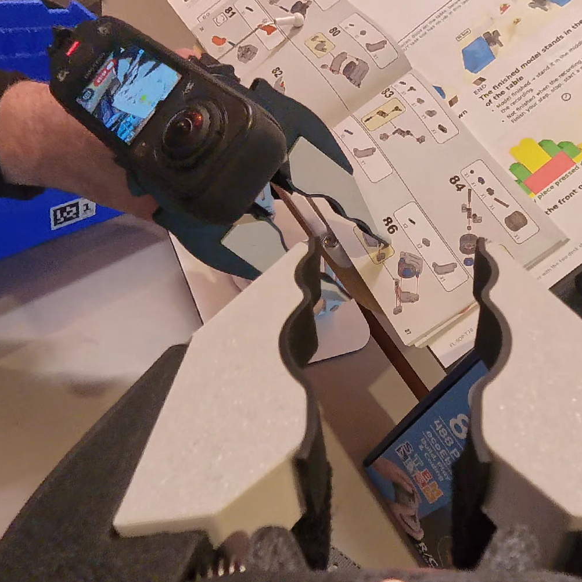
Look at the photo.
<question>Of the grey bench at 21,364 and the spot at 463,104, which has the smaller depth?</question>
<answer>The spot at 463,104</answer>
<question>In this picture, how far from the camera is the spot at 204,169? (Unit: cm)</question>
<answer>16.4 cm</answer>
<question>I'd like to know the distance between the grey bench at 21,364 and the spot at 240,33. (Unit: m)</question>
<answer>0.318 m</answer>
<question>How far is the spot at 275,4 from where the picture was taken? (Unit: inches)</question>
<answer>16.1 in</answer>
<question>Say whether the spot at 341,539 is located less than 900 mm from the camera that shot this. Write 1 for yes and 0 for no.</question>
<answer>1</answer>
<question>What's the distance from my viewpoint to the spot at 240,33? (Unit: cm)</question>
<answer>41.7 cm</answer>
